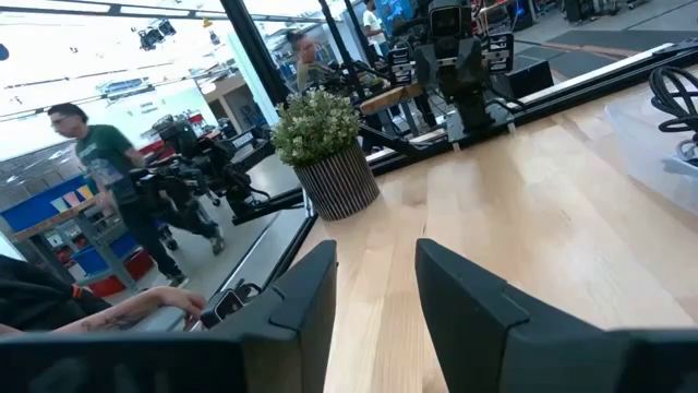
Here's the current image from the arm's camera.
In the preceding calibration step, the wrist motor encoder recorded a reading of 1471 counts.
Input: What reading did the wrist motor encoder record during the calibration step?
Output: The wrist motor encoder recorded a reading of 1471 counts.
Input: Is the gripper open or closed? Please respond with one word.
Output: Open
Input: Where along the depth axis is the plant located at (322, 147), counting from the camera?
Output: The camera depth at the plant located at (322, 147) is 22.8 inches.
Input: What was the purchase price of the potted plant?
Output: The purchase price of the potted plant cannot be determined from the photo.
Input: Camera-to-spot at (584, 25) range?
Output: The photo places the spot at (584, 25) at a depth of 181.4 inches.
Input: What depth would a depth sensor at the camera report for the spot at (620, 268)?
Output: The photo places the spot at (620, 268) at a depth of 11.1 inches.
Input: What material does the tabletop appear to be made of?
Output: Light-coloured wood
